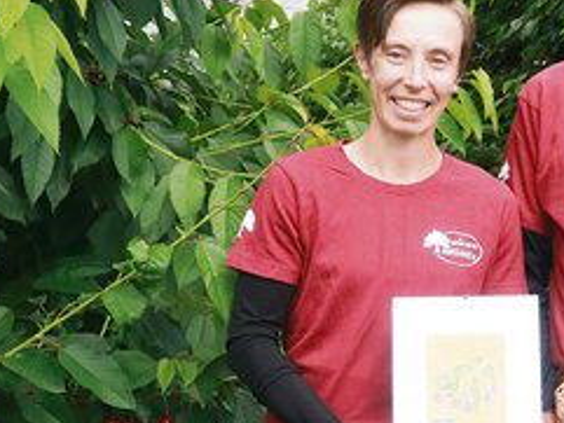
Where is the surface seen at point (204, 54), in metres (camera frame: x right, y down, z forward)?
(-0.14, -0.29, 3.13)

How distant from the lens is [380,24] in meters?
2.53

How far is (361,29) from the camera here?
8.49 ft

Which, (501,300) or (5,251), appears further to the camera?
(5,251)

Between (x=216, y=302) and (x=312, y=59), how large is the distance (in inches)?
24.3

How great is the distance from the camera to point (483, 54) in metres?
10.3

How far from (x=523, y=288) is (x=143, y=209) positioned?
60 cm

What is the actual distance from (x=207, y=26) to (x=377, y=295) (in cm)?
88

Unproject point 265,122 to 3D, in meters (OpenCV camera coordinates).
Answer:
(-0.03, -0.16, 3.11)

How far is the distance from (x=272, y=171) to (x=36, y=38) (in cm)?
47

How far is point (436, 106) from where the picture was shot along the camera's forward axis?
2518 mm

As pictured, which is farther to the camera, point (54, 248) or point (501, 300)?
point (54, 248)

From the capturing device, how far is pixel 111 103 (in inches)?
109

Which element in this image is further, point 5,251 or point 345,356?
point 5,251

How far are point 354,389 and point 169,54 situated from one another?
0.95 metres

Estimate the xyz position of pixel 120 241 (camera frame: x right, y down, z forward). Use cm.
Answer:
(-26, 5, 281)

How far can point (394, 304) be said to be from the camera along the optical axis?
2.36 meters

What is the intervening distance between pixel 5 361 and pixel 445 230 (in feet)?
2.20

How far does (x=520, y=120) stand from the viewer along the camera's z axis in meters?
2.66

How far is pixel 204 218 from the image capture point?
262 cm

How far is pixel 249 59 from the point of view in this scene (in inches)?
134
